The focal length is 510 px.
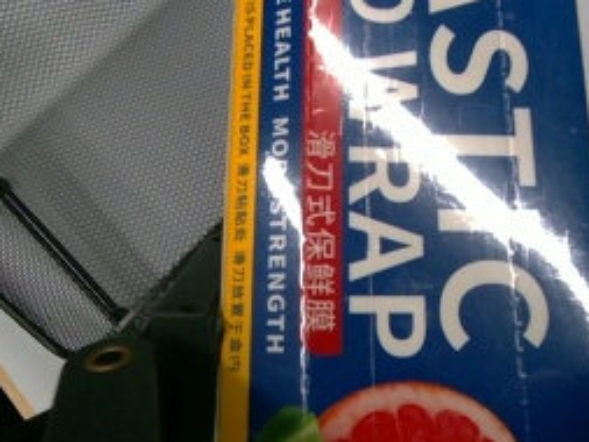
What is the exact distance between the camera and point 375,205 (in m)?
0.073

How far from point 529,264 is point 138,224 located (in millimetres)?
250

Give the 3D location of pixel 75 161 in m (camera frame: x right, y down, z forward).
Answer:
(-0.125, -0.034, 0.307)

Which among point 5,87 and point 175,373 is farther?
point 5,87

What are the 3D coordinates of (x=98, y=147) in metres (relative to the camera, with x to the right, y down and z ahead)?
(-0.112, -0.043, 0.307)

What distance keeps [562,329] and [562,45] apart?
0.042 meters

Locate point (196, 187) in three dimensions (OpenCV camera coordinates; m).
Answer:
(-0.053, -0.019, 0.289)

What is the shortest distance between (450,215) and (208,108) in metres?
0.250

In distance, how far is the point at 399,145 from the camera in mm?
74

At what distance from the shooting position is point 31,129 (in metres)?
0.320

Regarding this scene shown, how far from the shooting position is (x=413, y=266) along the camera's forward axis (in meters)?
0.070

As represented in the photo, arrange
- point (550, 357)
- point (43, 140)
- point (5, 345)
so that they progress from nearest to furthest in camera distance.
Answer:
point (550, 357), point (5, 345), point (43, 140)

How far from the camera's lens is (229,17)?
1.043ft

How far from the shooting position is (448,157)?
7.2 centimetres

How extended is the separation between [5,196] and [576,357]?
1.011ft

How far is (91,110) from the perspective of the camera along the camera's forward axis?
316mm

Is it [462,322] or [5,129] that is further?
[5,129]

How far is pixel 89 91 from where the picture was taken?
0.320 metres

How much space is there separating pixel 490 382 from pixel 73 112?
1.017ft

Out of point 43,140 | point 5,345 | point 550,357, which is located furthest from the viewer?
point 43,140

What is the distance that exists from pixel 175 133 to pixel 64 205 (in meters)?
0.074

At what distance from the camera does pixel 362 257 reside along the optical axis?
0.235ft

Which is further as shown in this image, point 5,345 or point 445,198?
point 5,345
